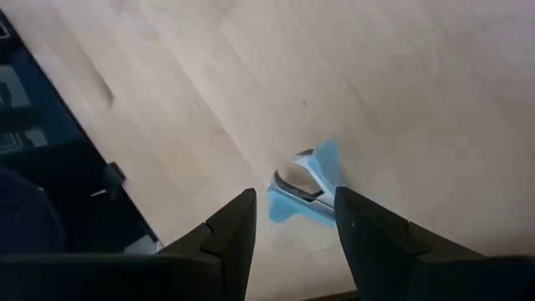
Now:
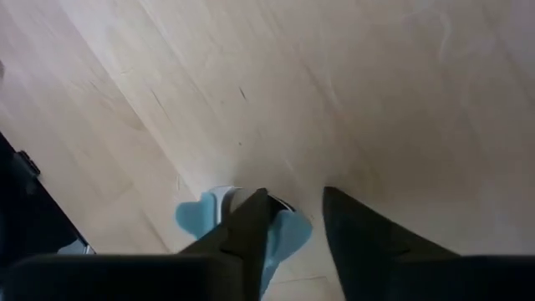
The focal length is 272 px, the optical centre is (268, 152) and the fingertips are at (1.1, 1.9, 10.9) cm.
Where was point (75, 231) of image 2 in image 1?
[146, 229]
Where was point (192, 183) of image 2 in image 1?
[260, 172]
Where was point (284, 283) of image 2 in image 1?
[326, 250]
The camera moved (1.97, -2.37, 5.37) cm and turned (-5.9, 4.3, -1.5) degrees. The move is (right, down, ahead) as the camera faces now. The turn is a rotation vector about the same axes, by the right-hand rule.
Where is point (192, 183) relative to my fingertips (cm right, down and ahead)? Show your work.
In image 1: (260, 172)
Lens distortion: small
With the camera's turn undone = (260, 172) rotated by (5.9, -4.3, 1.5) degrees = (239, 143)
Shift in x = 239 - 192 = 47 px
Pixels from centre = 239 - 268 = -29 px
Depth = (focal length * move right - pixels from centre * move ahead) / shift = (272 * 1.97 - (-29) * 5.37) / 47 = (535.84 - (-155.73)) / 47 = 691.57 / 47 = 14.7 cm
Right of the camera = (x - centre x) * depth / focal length = (192 - 268) * 14.7 / 272 = -4.1 cm
Down from the camera = (y - centre y) * depth / focal length = (183 - 152) * 14.7 / 272 = 1.7 cm
Offset = (right, down, depth) - fingertips = (-4.1, 1.7, 14.7) - (1.1, 1.9, 10.9) = (-5.2, -0.2, 3.8) cm
Between the fingers? no
